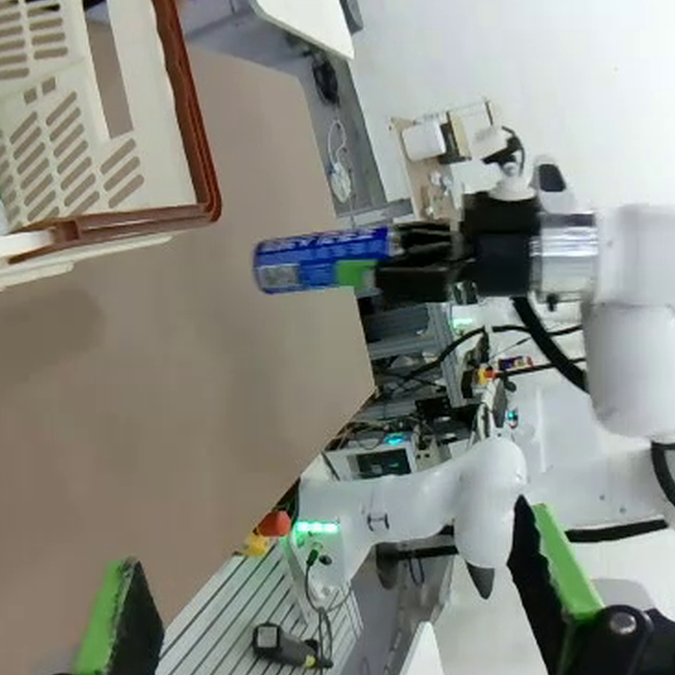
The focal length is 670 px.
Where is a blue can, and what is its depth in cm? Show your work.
Location: (321, 260)
Edge pixels: (253, 267), (391, 255)
Size in the image = √((391 − 253)² + (267 − 255)²) = 139 px
Physical size ≈ 12.6 cm
Distance = focal length × physical size ÷ size in the image = 670 × 12.6 ÷ 139 = 60.7 cm
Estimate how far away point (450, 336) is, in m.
2.563
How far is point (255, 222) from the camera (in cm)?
88.7
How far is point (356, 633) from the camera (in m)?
1.318
